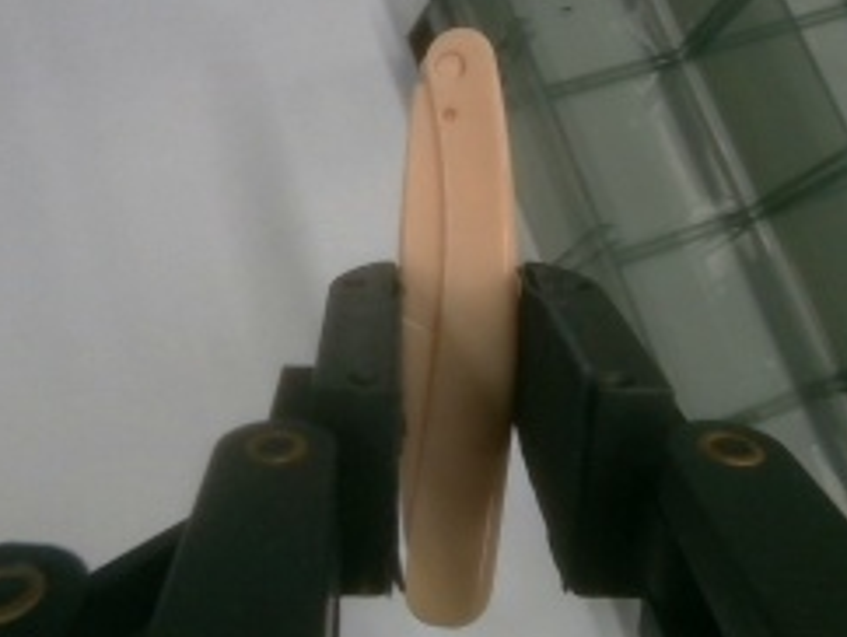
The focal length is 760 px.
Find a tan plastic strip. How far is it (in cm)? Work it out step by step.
Position in the image: (456, 239)
Opposite edges: (458, 29), (458, 624)
Size in the image = 624 − 29 = 595 px
Actual size ≈ 7.0 cm
Distance = focal length × actual size ÷ size in the image = 760 × 7.0 ÷ 595 = 8.9 cm
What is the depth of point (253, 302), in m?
0.185
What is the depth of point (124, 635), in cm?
6.1
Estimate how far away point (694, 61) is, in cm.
20.9
